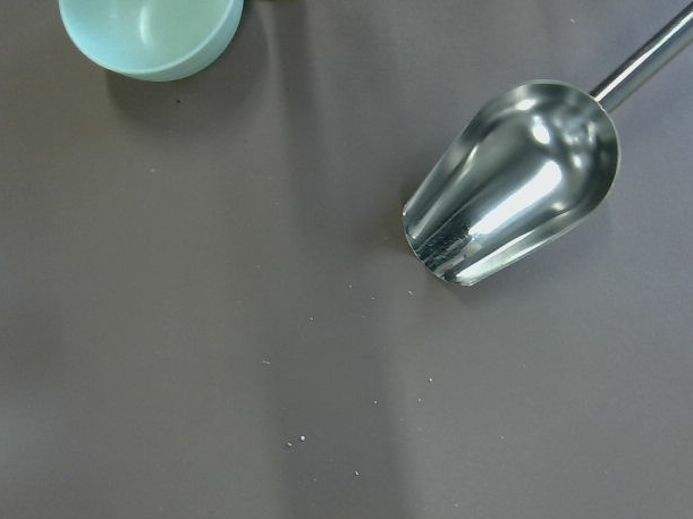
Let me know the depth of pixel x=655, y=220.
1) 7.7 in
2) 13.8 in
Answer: 2
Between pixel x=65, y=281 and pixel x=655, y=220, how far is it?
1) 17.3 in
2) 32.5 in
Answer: 1
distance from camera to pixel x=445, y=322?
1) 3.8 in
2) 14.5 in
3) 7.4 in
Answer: 2
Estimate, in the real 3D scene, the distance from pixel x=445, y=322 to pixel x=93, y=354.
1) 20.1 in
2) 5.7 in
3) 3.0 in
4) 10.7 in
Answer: 4
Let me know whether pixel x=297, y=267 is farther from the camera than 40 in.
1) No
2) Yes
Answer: 1
